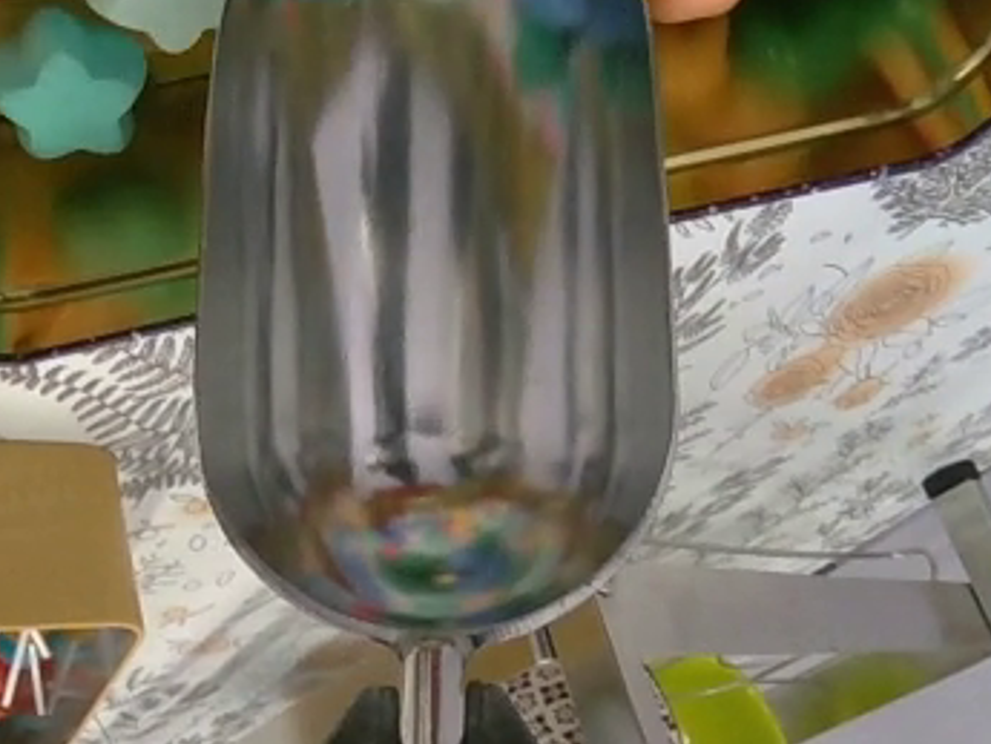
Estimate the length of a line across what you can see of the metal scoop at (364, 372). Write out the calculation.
Real span ≈ 5.8 cm
Opposite edges: (196, 372), (673, 372)
Span in pixels = 673 − 196 = 477 px
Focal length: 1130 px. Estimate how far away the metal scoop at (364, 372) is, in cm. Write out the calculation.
Distance from the camera = focal length × real span / span in pixels = 1130 × 5.8 / 477 = 13.7 cm
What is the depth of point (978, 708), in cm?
56.9
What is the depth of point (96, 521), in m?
0.281
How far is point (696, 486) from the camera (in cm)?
42.5
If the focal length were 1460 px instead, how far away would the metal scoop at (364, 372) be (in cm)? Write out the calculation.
Distance from the camera = focal length × real span / span in pixels = 1460 × 5.8 / 477 = 17.8 cm
